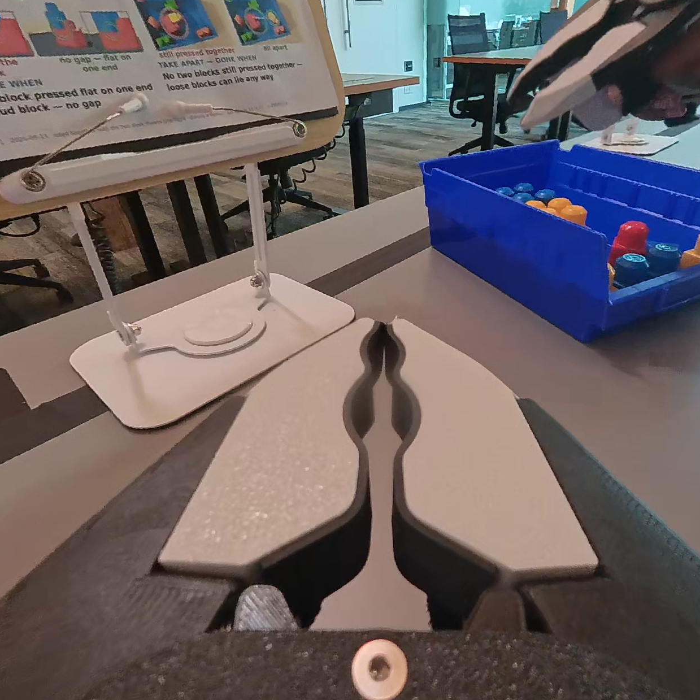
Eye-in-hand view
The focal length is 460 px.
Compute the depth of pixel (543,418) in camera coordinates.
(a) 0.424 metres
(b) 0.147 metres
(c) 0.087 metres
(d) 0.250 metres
(c) 0.087 metres
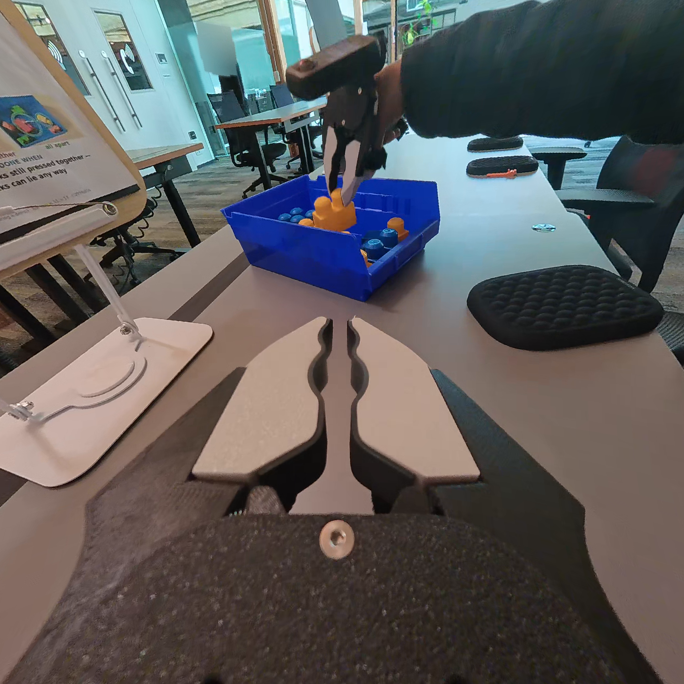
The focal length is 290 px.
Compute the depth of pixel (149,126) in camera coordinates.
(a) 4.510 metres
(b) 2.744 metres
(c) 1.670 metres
(a) 4.510 metres
